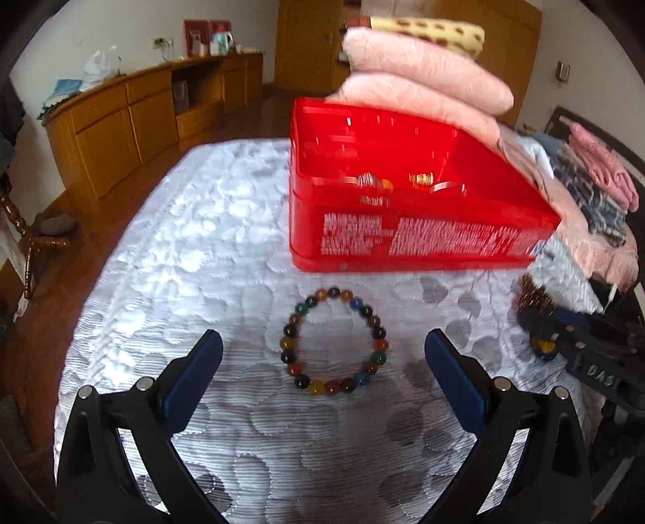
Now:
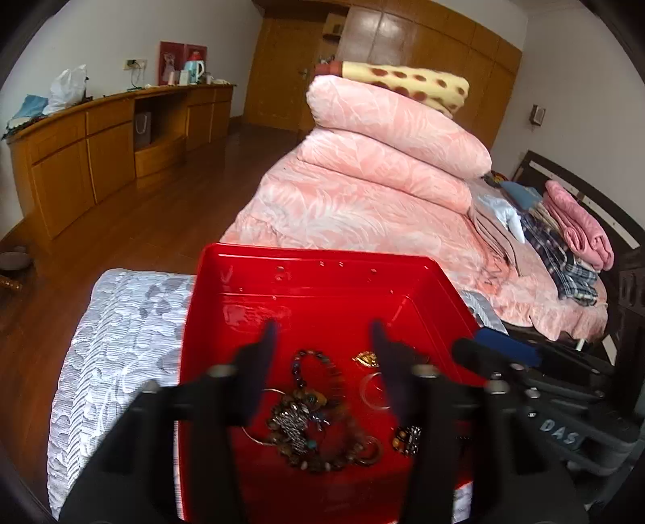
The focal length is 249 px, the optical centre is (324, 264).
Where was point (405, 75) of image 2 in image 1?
[427, 25]
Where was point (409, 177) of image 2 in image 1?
[441, 108]
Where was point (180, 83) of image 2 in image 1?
[211, 53]
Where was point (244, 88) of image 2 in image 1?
[272, 56]
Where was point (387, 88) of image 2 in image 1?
[412, 35]
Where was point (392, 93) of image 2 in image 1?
[417, 40]
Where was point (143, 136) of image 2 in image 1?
[182, 102]
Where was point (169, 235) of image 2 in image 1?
hidden
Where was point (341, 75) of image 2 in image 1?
[370, 26]
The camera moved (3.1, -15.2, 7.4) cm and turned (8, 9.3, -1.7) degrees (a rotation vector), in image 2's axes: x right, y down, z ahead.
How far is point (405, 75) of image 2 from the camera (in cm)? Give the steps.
In image 1: (427, 25)
Lens distortion: too large to triangulate
Depth ≈ 60.2 cm
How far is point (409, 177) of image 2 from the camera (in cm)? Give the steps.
In image 1: (441, 108)
Lens distortion: too large to triangulate
Depth ≈ 74.1 cm
